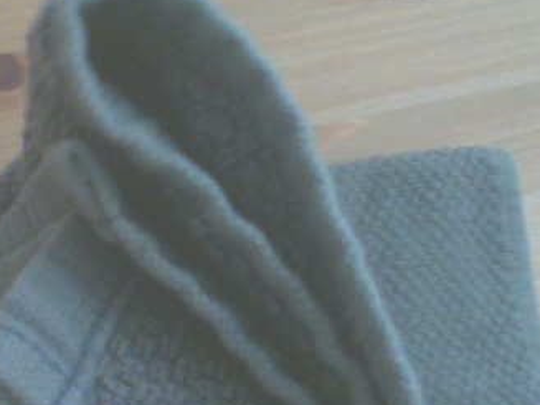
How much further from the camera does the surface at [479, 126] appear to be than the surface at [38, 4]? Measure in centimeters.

5.7cm

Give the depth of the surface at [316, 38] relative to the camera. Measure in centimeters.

38.7cm

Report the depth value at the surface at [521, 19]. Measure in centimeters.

42.9cm

